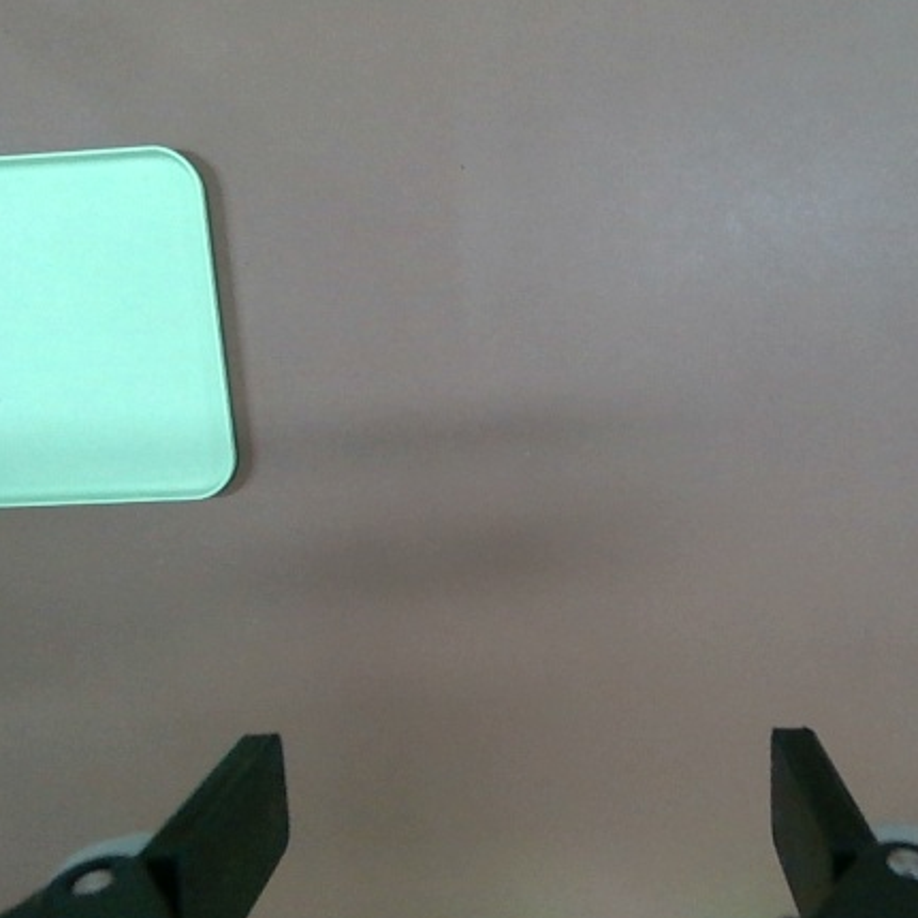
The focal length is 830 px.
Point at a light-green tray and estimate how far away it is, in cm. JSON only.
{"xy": [62, 378], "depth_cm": 64.1}
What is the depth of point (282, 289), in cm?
62.4
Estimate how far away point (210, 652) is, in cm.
68.1
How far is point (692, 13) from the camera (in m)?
0.572
